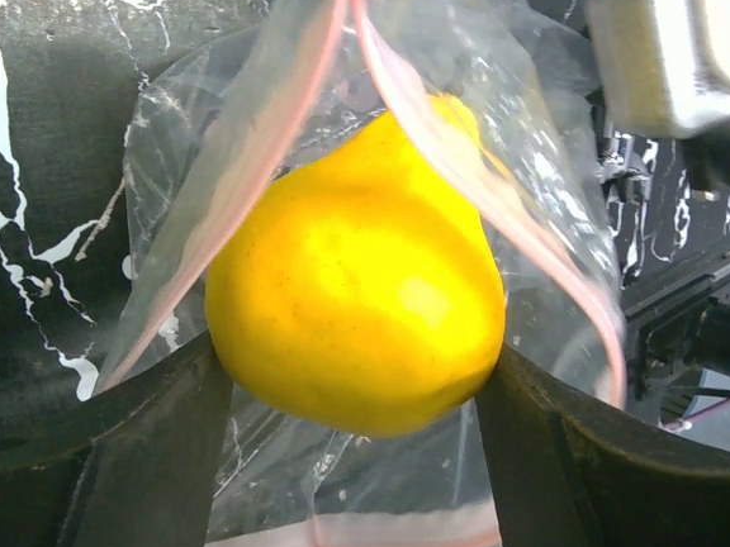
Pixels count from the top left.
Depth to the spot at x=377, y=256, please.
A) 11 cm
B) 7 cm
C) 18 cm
A)
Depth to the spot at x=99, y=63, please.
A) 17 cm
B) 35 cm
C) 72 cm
A)
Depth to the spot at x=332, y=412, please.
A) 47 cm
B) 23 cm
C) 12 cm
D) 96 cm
C)
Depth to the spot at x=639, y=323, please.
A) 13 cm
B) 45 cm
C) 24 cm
B)
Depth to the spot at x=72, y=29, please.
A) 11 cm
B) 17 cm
B)
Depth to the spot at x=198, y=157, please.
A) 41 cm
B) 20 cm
B)
